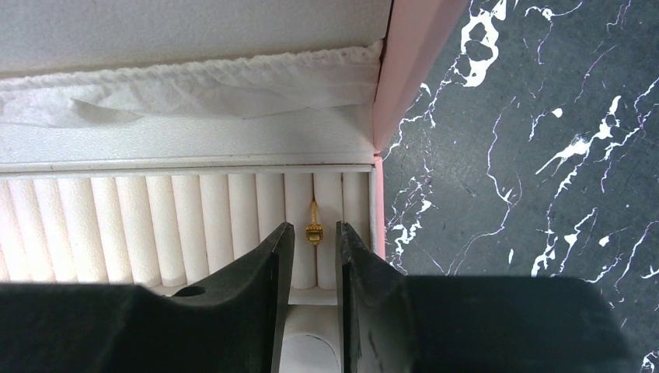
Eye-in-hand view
Of the spot at (127, 242) and the spot at (399, 191), the one nearer the lens is the spot at (127, 242).
The distance separating the spot at (419, 141) and the spot at (292, 43) is roughly 14 cm.
Judging by eye, the spot at (26, 221) is 17 cm from the camera.
In this photo, of the spot at (292, 43) and the spot at (579, 170), the one closer to the camera is the spot at (292, 43).
Between the spot at (281, 253) and the spot at (419, 141), the one that lies farther from the camera is the spot at (419, 141).
